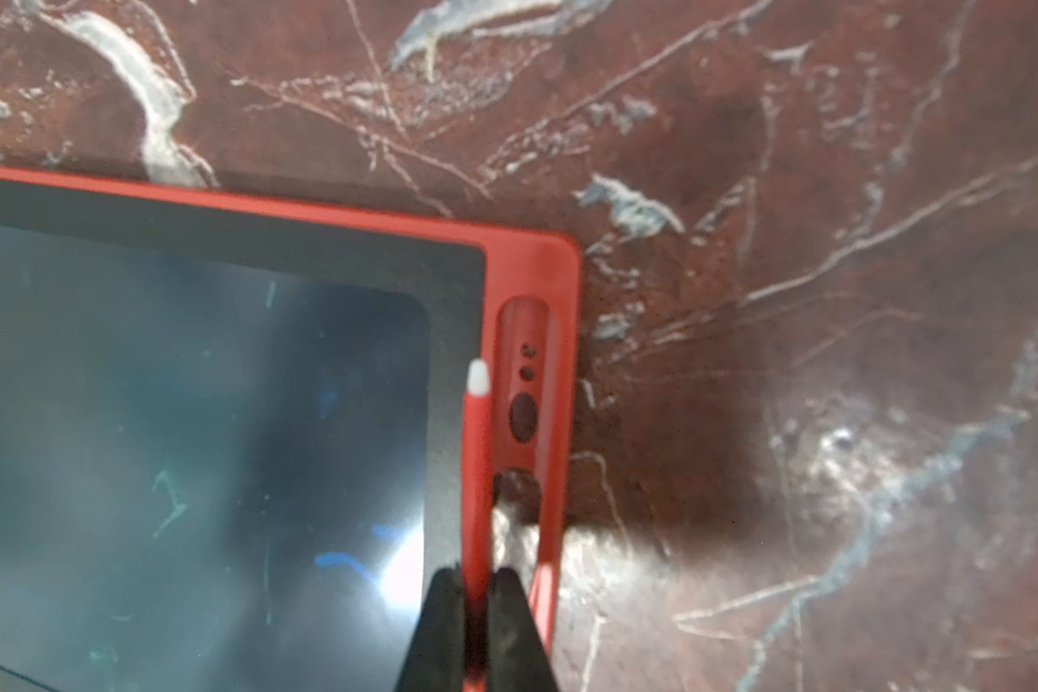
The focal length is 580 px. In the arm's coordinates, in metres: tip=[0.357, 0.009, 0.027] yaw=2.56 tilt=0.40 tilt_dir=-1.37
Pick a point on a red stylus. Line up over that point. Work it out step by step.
Red stylus: pixel (474, 440)
Going straight down, the gripper lands at: (494, 548)
Error right in the picture ≈ 0.000 m
Error up in the picture ≈ 0.026 m
Picture right, in the arm's axes = (cos(yaw), sin(yaw)) = (cos(2.56), sin(2.56)) = (-0.836, 0.549)
Picture up, in the arm's axes = (-sin(yaw), cos(yaw)) = (-0.549, -0.836)
Move = error right · picture right + error up · picture up = 0.000 · (-0.836, 0.549) + 0.026 · (-0.549, -0.836) = (-0.014, -0.022) m
Target = tip + move = (0.357, 0.009) + (-0.014, -0.022) = (0.343, -0.013) m
Distance to move = √((-0.014)² + (-0.022)²) = 0.026 m
Lined up already (within 0.02 m)? 0.026 ≥ 0.02, so no
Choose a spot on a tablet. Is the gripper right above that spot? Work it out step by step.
Tablet: pixel (108, 386)
Going straight down, the gripper lands at: (494, 548)
Error right in the picture ≈ -0.087 m
Error up in the picture ≈ 0.019 m
Picture right, in the arm's axes = (cos(yaw), sin(yaw)) = (cos(2.56), sin(2.56)) = (-0.836, 0.549)
Picture up, in the arm's axes = (-sin(yaw), cos(yaw)) = (-0.549, -0.836)
Move = error right · picture right + error up · picture up = -0.087 · (-0.836, 0.549) + 0.019 · (-0.549, -0.836) = (0.062, -0.064) m
Target = tip + move = (0.357, 0.009) + (0.062, -0.064) = (0.419, -0.055) m
Distance to move = √(0.062² + (-0.064)²) = 0.089 m
Lined up (within 0.02 m)? 0.089 ≥ 0.02, so no
